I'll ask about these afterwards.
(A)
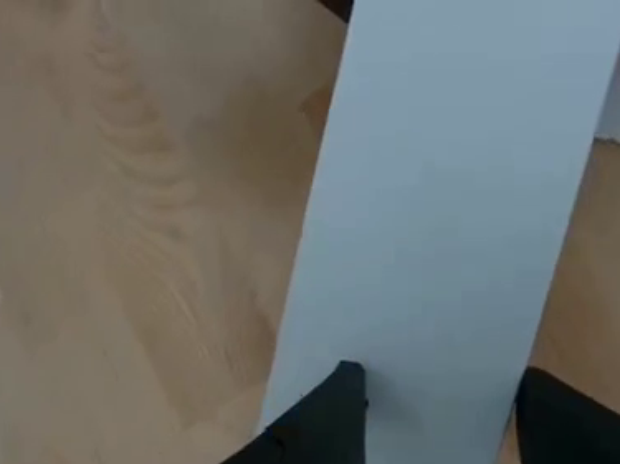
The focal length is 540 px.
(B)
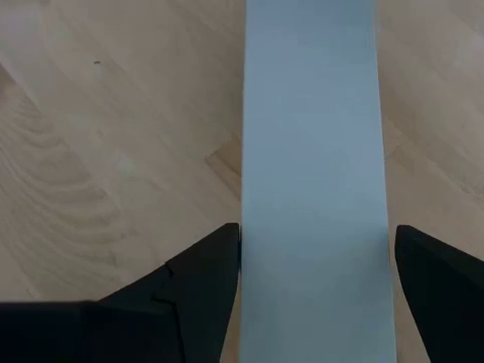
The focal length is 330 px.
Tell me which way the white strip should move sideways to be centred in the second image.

left

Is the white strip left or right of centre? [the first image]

right

